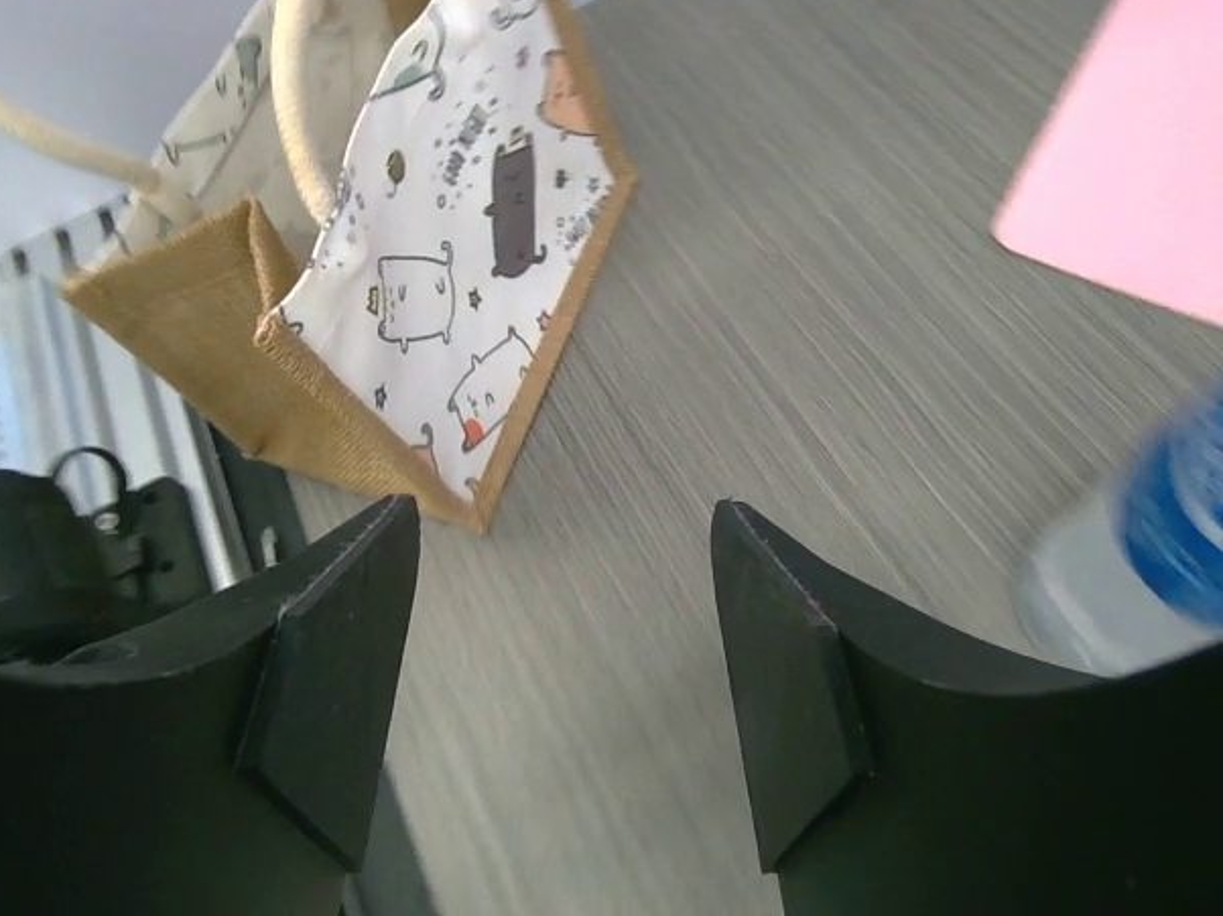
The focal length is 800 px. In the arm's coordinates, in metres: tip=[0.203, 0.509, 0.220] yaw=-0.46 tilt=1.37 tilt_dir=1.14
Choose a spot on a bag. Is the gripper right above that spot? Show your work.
Bag: pixel (474, 246)
Where the gripper would land: (651, 703)
Error right in the image: about -0.062 m
Error up in the image: about 0.180 m
Image right, in the arm's axes = (cos(yaw), sin(yaw)) = (cos(-0.46), sin(-0.46)) = (0.896, -0.444)
Image up, in the arm's axes = (-sin(yaw), cos(yaw)) = (0.444, 0.896)
Move = error right * image right + error up * image up = -0.062 * (0.896, -0.444) + 0.180 * (0.444, 0.896) = (0.024, 0.189) m
Target = tip + move = (0.203, 0.509) + (0.024, 0.189) = (0.227, 0.698) m
Length of the move = sqrt(0.024^2 + 0.189^2) = 0.191 m
Lined up (within 0.02 m)? 0.191 >= 0.02, so no
